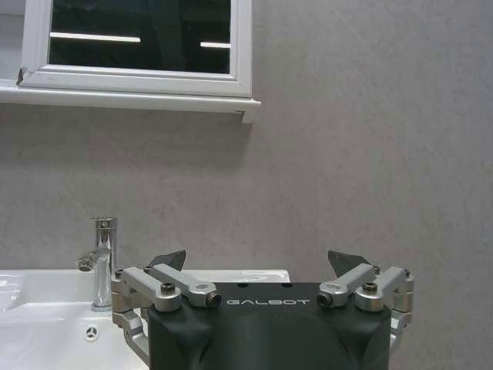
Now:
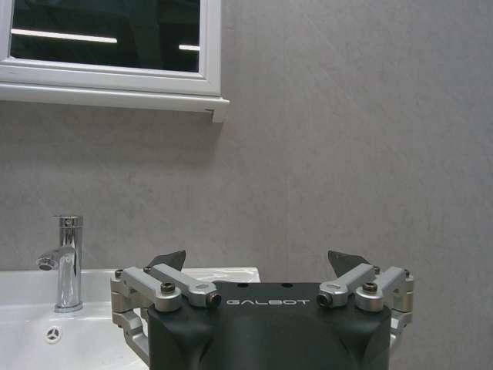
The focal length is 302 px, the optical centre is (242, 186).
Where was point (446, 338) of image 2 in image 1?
[486, 348]
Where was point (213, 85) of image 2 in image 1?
[244, 86]
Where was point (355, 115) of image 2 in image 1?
[388, 113]
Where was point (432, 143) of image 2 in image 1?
[471, 142]
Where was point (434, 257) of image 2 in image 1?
[472, 262]
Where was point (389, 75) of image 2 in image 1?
[425, 71]
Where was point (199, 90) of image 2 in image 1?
[231, 92]
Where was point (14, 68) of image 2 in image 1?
[53, 74]
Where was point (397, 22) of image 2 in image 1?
[434, 15]
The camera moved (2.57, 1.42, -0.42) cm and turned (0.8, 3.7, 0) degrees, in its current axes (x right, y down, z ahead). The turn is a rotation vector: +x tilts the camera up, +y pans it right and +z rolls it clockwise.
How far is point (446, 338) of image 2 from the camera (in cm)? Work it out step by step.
Match in image 1: (486, 348)
Lens distortion: small
Without the rotation = (486, 348) rotated by (-0.8, -3.7, 0) degrees = (457, 346)
Disparity in x = 457 - 446 = 11 px
Pixels from centre = 457 - 242 = 215 px
Depth = (focal length * move right - pixels from centre * move ahead) / disparity = (302 * 2.57 - 215 * (-0.42)) / 11 = (776.14 - (-90.3)) / 11 = 866.44 / 11 = 78.8 cm
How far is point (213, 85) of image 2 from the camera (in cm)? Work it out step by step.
Match in image 1: (244, 86)
Lens distortion: small
Without the rotation = (244, 86) rotated by (-0.8, -3.7, 0) degrees = (225, 90)
Disparity in x = 225 - 213 = 12 px
Pixels from centre = 225 - 242 = -17 px
Depth = (focal length * move right - pixels from centre * move ahead) / disparity = (302 * 2.57 - (-17) * (-0.42)) / 12 = (776.14 - 7.14) / 12 = 769 / 12 = 64.1 cm
